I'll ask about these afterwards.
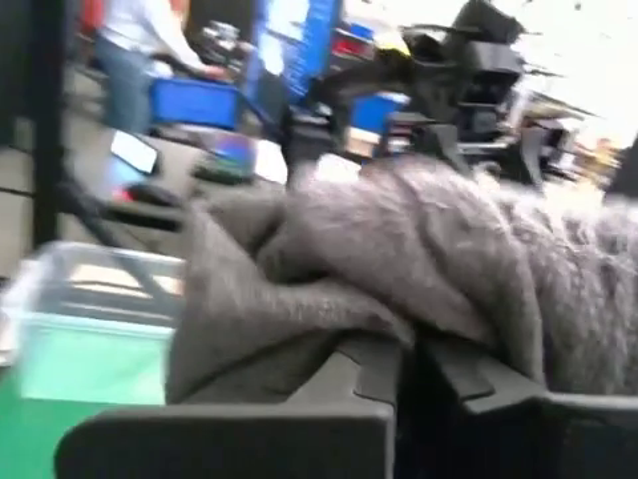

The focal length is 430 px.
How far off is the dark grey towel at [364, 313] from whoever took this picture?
3.4 in.
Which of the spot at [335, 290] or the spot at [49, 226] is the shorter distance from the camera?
The spot at [335, 290].
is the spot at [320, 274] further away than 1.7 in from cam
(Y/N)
Y.
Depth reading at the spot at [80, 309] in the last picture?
28.2 in.
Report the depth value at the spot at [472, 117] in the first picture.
15.9 in.
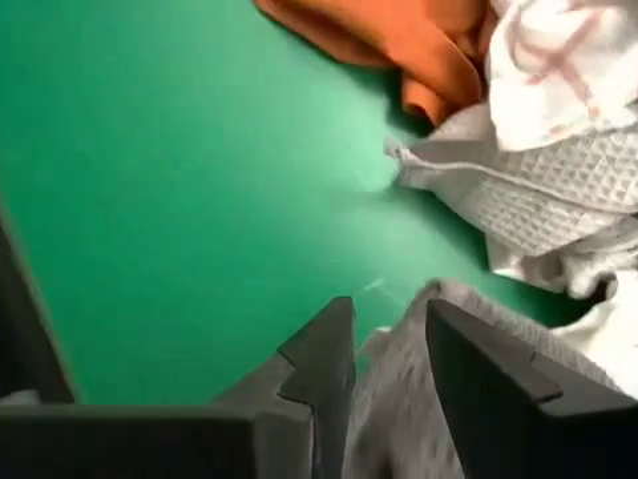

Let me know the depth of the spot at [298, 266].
11.3 in.
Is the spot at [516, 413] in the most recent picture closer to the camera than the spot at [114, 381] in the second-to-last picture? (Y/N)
Y.
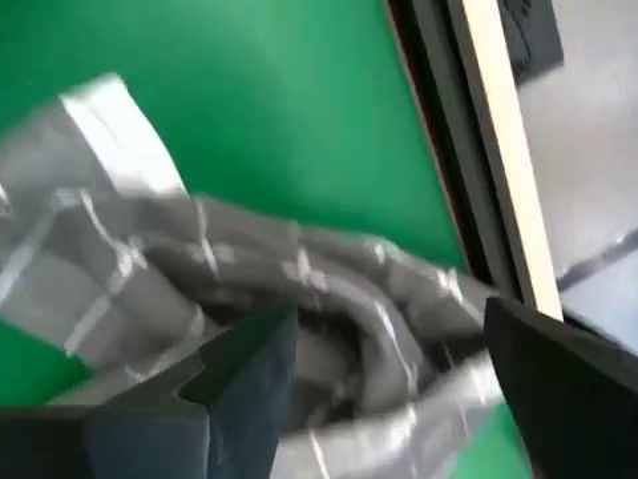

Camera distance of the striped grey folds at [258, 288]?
5.8 in.
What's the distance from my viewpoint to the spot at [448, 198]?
7.4 in.
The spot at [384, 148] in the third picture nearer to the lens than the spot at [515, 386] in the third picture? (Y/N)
N.
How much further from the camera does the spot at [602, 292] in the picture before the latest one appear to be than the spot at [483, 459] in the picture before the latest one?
7.3 in.
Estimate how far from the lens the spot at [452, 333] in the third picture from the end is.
3.2 in.
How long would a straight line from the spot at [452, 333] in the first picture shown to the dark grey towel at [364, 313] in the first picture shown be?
0.7 in.
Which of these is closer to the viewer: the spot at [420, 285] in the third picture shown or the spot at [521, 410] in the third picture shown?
The spot at [521, 410] in the third picture shown.
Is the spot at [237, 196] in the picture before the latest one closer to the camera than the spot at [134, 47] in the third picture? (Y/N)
N.
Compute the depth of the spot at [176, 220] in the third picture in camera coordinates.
5.7 in.
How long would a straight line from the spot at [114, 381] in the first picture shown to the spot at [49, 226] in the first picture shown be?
9.9 in.
